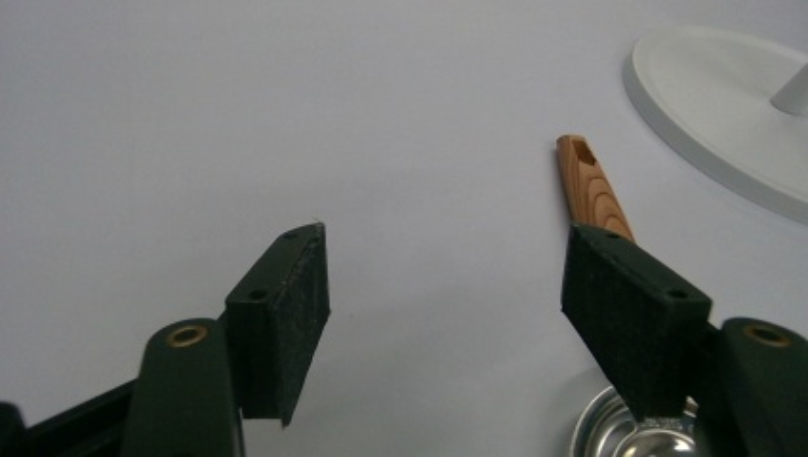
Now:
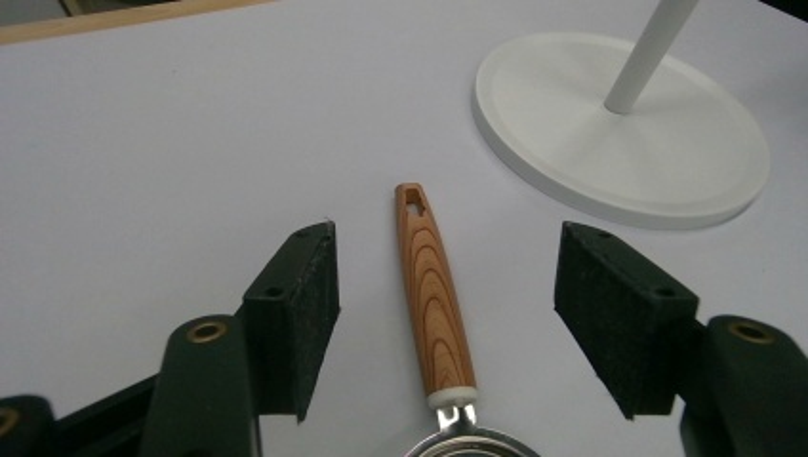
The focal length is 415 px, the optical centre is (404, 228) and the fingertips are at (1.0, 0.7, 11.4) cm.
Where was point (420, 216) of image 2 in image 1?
[591, 165]
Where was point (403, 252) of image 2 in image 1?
[571, 197]
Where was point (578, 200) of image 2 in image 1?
[748, 186]
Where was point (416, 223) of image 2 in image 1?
[589, 171]
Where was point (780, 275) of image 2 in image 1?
out of view
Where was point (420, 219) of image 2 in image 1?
[592, 168]
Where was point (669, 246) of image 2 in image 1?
out of view
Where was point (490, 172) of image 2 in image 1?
[648, 144]
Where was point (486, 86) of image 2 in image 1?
[644, 64]
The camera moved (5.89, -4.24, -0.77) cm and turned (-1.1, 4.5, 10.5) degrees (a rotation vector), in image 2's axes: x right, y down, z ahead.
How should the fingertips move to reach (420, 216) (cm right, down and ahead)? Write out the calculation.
In image 1: (591, 165)
Lens distortion: small
Without the rotation = (591, 165) rotated by (1.1, -4.5, -10.5) degrees = (539, 130)
Parallax in x = 539 - 420 = 119 px
Pixels from centre = 539 - 404 = 135 px
Depth = (focal length × move right - pixels from centre × move ahead) / parallax = (415 × 5.89 - 135 × (-0.77)) / 119 = (2444.35 - (-103.95)) / 119 = 2548.3 / 119 = 21.4 cm
Right of the camera = (x - centre x) × depth / focal length = (420 - 404) × 21.4 / 415 = 0.8 cm
Down from the camera = (y - centre y) × depth / focal length = (216 - 228) × 21.4 / 415 = -0.6 cm
From the fingertips = (right, down, depth) - fingertips = (0.8, -0.6, 21.4) - (1.0, 0.7, 11.4) = (-0.2, -1.3, 10.0) cm
Would the fingertips close on that exact spot? no
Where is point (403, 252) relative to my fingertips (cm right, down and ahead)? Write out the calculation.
In image 1: (571, 197)
Lens distortion: small
Without the rotation = (571, 197) rotated by (1.1, -4.5, -10.5) degrees = (526, 164)
Parallax in x = 526 - 403 = 123 px
Pixels from centre = 526 - 404 = 122 px
Depth = (focal length × move right - pixels from centre × move ahead) / parallax = (415 × 5.89 - 122 × (-0.77)) / 123 = (2444.35 - (-93.94)) / 123 = 2538.29 / 123 = 20.6 cm
Right of the camera = (x - centre x) × depth / focal length = (403 - 404) × 20.6 / 415 = 0.0 cm
Down from the camera = (y - centre y) × depth / focal length = (252 - 228) × 20.6 / 415 = 1.2 cm
From the fingertips = (right, down, depth) - fingertips = (0.0, 1.2, 20.6) - (1.0, 0.7, 11.4) = (-1.0, 0.5, 9.2) cm
Would the fingertips close on that exact spot? no
